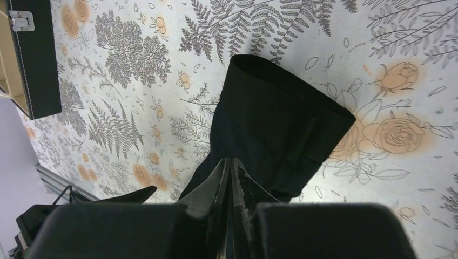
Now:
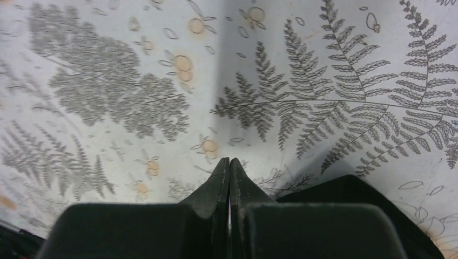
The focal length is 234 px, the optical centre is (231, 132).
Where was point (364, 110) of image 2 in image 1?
[256, 12]
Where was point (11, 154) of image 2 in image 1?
[92, 128]
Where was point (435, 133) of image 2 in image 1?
[304, 10]
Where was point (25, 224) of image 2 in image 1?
[102, 194]
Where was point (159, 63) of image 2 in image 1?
[150, 27]
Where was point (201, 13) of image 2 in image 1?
out of view
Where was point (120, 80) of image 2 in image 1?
[134, 47]
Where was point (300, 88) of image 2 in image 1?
[217, 11]
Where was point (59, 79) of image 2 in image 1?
[109, 60]
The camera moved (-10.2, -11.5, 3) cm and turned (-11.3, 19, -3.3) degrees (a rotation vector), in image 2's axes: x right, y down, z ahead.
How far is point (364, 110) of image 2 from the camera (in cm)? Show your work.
In image 1: (256, 12)
Lens distortion: small
Without the rotation = (256, 12) rotated by (11.3, -19, 3.3) degrees = (185, -57)
Disparity in x = 185 - 364 = -179 px
Pixels from centre = 185 - 231 = -46 px
Depth = (focal length · move right - pixels from centre · move ahead) / disparity = (234 · (-10.2) - (-46) · 3) / (-179) = (-2386.8 - (-138)) / (-179) = -2248.8 / (-179) = 12.6 cm
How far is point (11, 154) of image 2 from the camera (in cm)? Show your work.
In image 1: (92, 128)
Lens distortion: small
Without the rotation = (92, 128) rotated by (11.3, -19, 3.3) degrees = (-51, 57)
Disparity in y = 57 - 154 = -97 px
Pixels from centre = 57 - 132 = -75 px
Depth = (focal length · move down - pixels from centre · move ahead) / disparity = (234 · (-11.5) - (-75) · 3) / (-97) = (-2691 - (-225)) / (-97) = -2466 / (-97) = 25.4 cm
